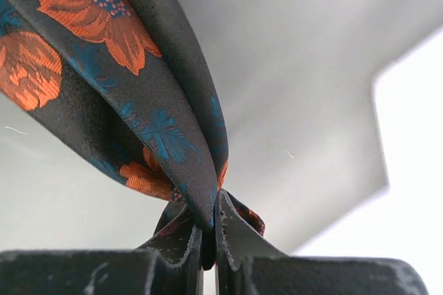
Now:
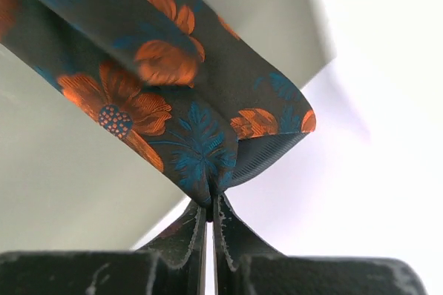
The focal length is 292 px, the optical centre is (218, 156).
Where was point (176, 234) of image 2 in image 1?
on the gripper
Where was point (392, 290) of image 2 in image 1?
on the gripper
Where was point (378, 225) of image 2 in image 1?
out of view
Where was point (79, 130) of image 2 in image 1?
hidden
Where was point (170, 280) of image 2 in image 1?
on the gripper
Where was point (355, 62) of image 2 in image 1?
[414, 185]
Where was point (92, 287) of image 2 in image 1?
on the gripper
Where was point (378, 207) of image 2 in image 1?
out of view
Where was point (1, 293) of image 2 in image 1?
on the gripper
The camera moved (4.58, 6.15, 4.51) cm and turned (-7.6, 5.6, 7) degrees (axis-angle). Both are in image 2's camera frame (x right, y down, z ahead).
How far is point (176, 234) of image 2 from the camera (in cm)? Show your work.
Match in image 1: it moves with the camera, so can't triangulate
Depth by eye ≈ 8.8 cm
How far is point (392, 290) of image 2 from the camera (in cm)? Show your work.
Match in image 1: it moves with the camera, so can't triangulate
Depth by eye ≈ 3.2 cm
